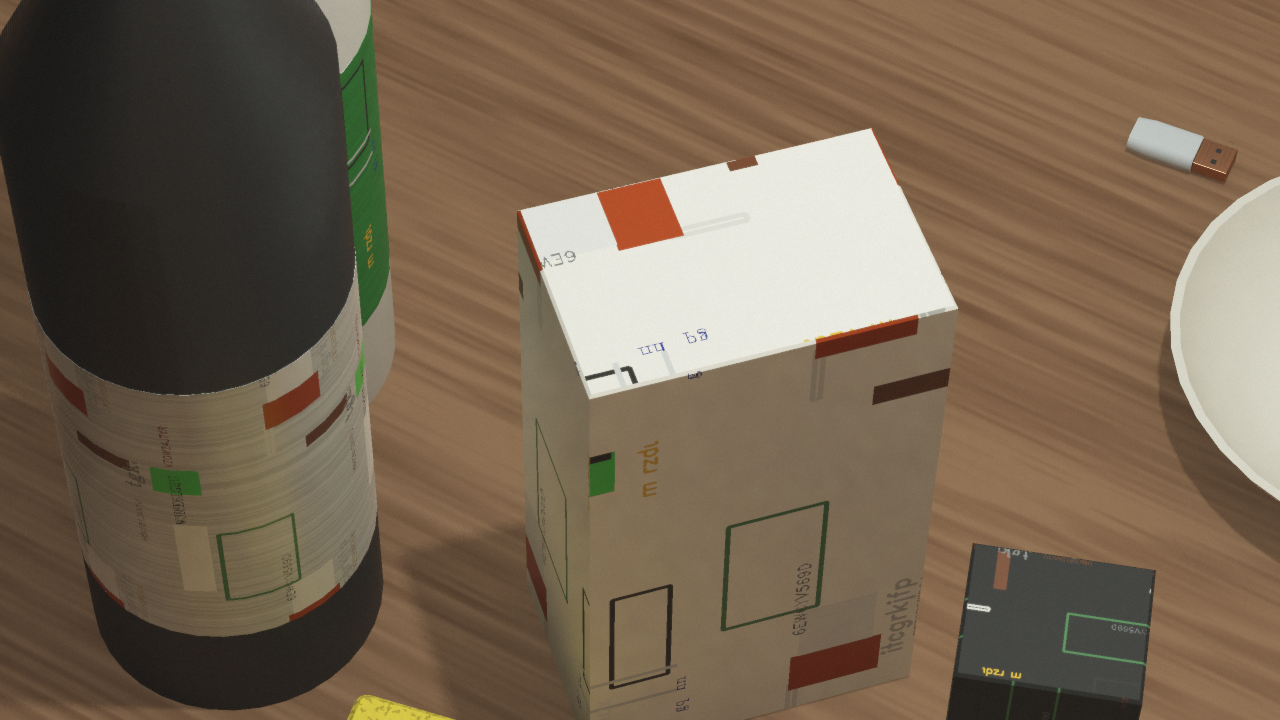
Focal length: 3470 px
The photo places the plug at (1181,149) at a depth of 115.9 cm.
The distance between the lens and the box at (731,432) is 91.1 cm.
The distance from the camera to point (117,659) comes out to 103.8 cm.
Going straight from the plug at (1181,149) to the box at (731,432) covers 30.6 cm.
